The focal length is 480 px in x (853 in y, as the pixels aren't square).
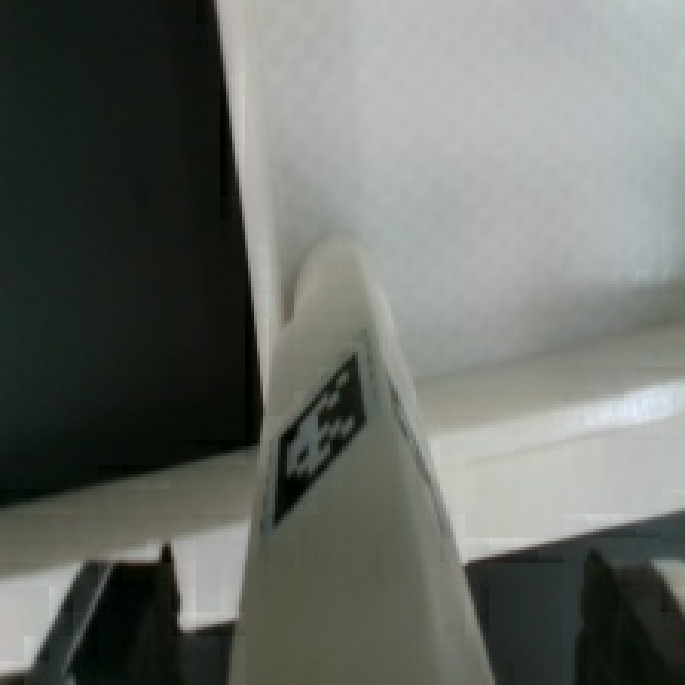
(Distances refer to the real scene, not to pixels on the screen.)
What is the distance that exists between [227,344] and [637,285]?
149 mm

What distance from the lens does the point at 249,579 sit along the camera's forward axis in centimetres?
8.2

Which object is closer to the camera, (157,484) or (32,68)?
(32,68)

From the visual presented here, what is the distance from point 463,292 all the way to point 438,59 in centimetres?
4.6

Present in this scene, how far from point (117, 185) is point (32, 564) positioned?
3.03 inches

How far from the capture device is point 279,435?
102mm

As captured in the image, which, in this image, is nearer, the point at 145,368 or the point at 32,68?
the point at 32,68

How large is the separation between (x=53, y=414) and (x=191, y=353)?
0.172 feet

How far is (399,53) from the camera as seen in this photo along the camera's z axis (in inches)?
6.14

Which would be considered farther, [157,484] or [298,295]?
[157,484]

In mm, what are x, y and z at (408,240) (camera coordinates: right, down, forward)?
(21, -19, 168)

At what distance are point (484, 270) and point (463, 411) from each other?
0.030 metres

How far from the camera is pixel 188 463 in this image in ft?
0.602

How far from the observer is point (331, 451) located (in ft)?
0.296

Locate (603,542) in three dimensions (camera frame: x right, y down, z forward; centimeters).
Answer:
(10.4, 4.7, 19.7)

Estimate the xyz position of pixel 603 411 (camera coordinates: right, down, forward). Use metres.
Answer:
(0.084, 0.014, 0.159)

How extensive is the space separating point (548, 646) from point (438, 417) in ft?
0.302

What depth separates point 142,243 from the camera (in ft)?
0.547

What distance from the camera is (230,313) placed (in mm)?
173

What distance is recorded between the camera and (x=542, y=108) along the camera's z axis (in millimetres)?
162

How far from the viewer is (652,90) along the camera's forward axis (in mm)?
162
